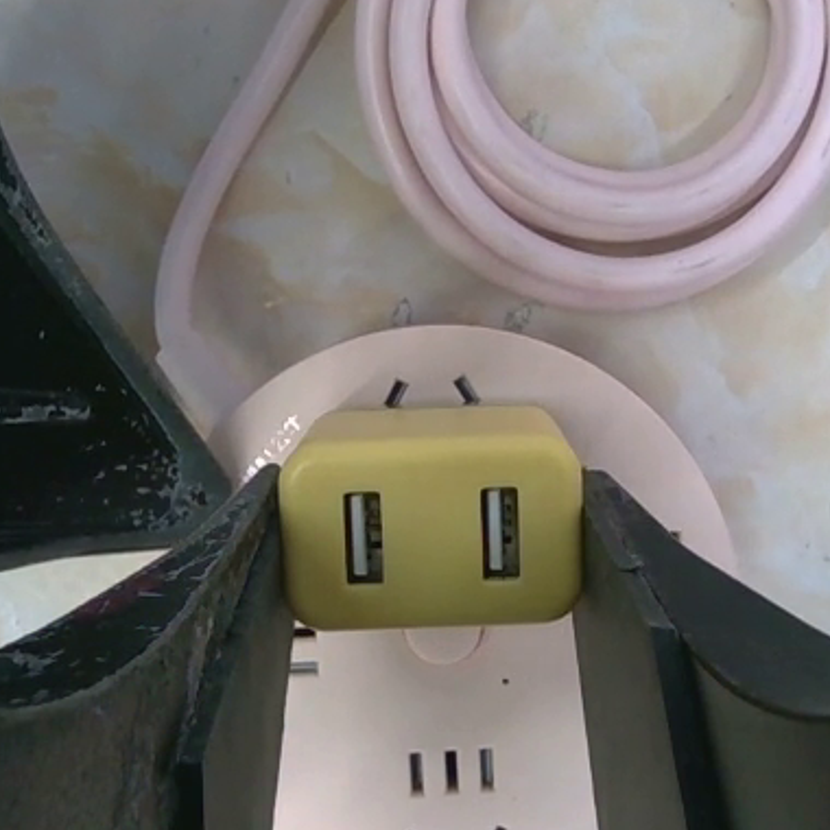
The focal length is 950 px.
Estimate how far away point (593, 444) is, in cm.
17.0
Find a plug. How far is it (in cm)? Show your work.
Pixel: (429, 492)
Opposite edges: (283, 522), (580, 513)
Span in pixels = sqrt((580 - 283)**2 + (522 - 513)**2) = 297 px
Physical span ~ 3.9 cm
Depth = focal length * physical span / span in pixels = 950 * 3.9 / 297 = 12.5 cm
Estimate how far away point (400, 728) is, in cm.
16.9
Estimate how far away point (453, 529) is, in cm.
12.4
